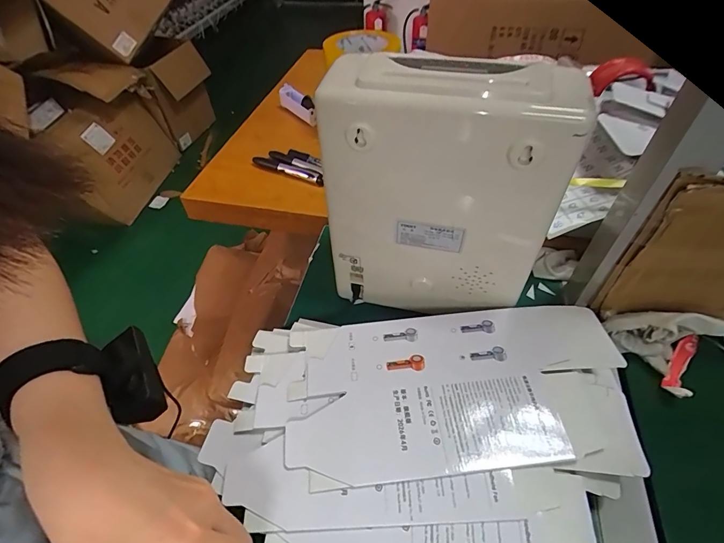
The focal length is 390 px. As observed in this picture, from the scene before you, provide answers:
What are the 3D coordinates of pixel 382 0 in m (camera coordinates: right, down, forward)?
(0.121, -1.627, 2.359)

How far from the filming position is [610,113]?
40.6 centimetres

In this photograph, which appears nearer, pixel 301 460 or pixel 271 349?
pixel 301 460

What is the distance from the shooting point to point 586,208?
1.289 ft

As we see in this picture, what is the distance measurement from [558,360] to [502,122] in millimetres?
203

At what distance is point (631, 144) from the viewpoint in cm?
39.9

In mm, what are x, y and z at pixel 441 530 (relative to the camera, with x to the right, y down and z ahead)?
(54, 177, 268)

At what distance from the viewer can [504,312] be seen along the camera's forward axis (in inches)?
14.66

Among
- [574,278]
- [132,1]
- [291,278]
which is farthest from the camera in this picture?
[132,1]

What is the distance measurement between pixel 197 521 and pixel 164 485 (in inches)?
1.11

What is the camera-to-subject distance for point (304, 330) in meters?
0.375

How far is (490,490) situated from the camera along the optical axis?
0.277m

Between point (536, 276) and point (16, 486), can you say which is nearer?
point (16, 486)

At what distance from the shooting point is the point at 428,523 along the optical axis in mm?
270

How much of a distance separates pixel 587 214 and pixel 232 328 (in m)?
0.827

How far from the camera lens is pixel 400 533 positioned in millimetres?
269

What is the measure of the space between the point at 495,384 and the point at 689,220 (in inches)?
7.68

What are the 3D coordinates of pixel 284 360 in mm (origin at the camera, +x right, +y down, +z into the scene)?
(-70, 81, 357)

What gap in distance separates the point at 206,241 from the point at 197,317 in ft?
2.270

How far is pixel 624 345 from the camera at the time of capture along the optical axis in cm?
38.6

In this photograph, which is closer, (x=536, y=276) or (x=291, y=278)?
(x=536, y=276)

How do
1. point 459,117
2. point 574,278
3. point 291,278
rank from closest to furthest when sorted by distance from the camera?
point 459,117 → point 574,278 → point 291,278

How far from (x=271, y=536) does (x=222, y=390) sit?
60.4 centimetres
